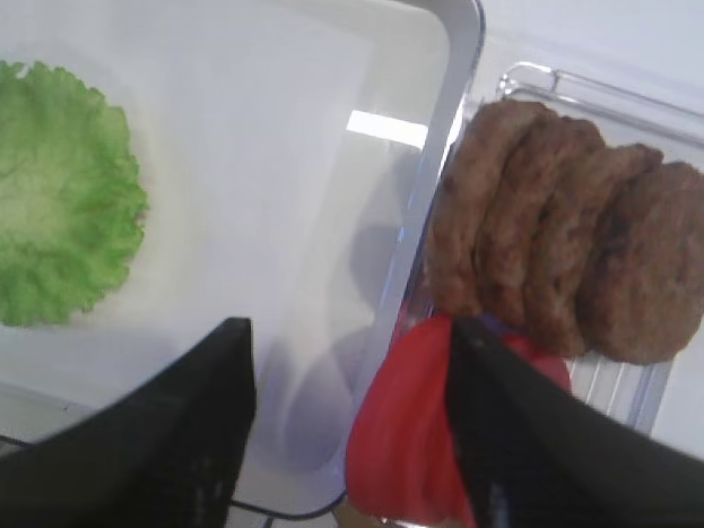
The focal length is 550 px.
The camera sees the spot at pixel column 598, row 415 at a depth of 80 millimeters.
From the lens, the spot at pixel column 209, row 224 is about 264 millimeters away.
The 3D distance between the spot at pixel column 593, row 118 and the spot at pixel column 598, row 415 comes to 218 millimeters.
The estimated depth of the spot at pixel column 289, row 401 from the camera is 266 millimeters.
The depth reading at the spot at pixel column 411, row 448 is 201 millimeters.
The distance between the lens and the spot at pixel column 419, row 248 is 248 millimeters.
